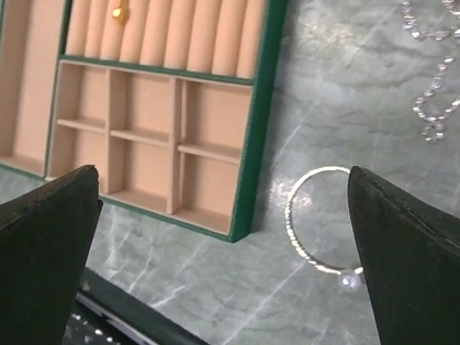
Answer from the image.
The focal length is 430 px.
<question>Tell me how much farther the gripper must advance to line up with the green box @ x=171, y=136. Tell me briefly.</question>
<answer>Approximately 7 cm.</answer>
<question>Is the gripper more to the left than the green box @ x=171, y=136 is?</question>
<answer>no</answer>
